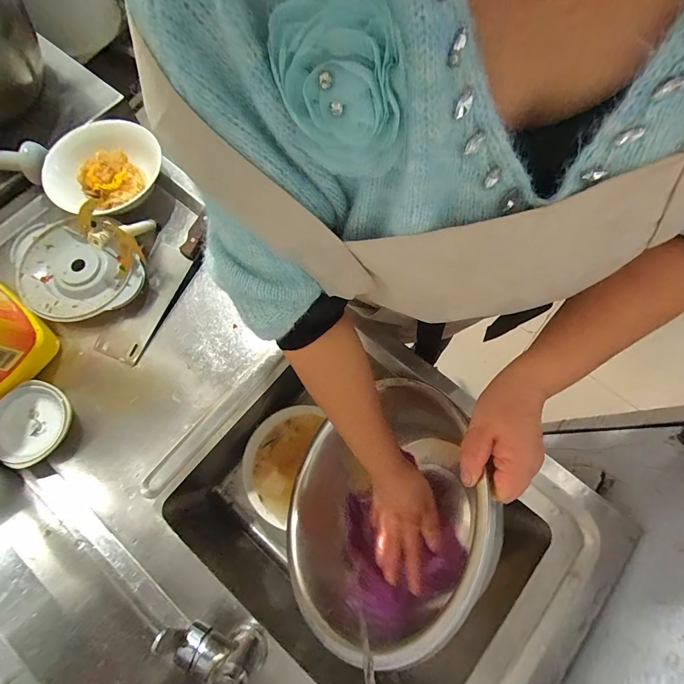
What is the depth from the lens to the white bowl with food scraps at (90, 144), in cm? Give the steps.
Edges: (42, 167), (161, 167)
Real size across the line of sight ~ 19.0 cm
Size in the image = 161 - 42 = 119 px
Focal length ~ 360 px
Distance from the camera = focal length * real size / size in the image = 360 * 19.0 / 119 = 57.5 cm
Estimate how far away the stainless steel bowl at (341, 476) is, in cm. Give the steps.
Edges: (395, 377), (395, 672)
Real size across the line of sight ~ 34.0 cm
Size in the image = 672 - 377 = 295 px
Distance from the camera = focal length * real size / size in the image = 360 * 34.0 / 295 = 41.5 cm
